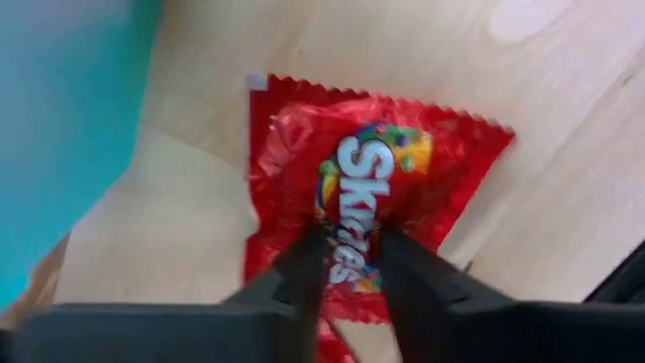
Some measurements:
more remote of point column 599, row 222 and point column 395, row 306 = point column 599, row 222
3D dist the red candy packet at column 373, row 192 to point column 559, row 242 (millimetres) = 72
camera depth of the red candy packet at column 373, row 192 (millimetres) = 90
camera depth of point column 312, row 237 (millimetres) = 91
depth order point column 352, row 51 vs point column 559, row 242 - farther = point column 559, row 242
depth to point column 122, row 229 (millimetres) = 105
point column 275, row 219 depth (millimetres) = 96
